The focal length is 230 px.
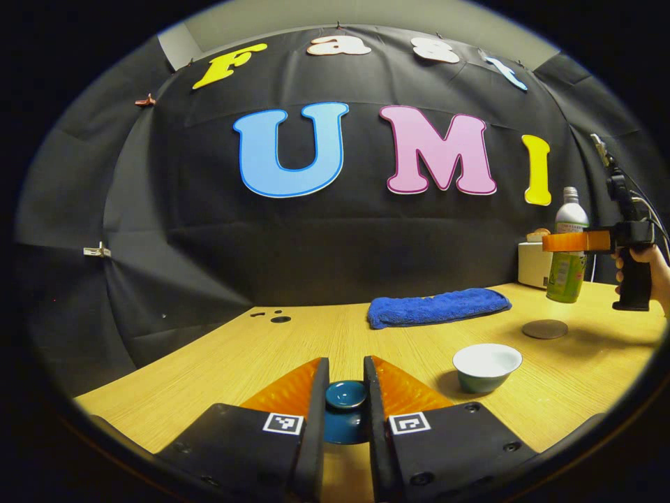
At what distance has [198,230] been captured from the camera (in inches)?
22.94

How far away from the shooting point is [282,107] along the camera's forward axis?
1.678 feet

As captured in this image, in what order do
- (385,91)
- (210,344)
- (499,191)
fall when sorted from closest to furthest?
(210,344), (385,91), (499,191)

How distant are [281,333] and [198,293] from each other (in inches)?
13.92

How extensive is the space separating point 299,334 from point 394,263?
1.125 ft

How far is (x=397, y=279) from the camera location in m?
0.63

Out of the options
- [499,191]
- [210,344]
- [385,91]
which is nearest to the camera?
[210,344]

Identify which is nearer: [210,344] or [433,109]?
[210,344]

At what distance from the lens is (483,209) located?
1.876ft

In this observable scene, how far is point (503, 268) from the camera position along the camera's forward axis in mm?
616

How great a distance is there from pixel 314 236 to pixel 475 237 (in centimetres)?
49.1

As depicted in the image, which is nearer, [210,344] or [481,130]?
[210,344]

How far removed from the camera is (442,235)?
596mm

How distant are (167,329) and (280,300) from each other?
402 millimetres

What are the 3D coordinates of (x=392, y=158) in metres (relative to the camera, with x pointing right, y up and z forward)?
(0.155, 0.291, 0.549)

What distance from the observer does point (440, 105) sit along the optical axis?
1.650 feet

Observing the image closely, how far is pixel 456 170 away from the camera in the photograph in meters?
0.55

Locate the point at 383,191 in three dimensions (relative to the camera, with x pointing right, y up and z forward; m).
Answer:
(0.129, 0.185, 0.571)

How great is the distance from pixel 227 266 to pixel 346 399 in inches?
24.42

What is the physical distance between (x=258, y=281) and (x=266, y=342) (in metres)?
0.27

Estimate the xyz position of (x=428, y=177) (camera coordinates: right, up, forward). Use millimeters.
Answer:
(261, 237, 556)

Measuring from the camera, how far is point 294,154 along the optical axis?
0.54 metres
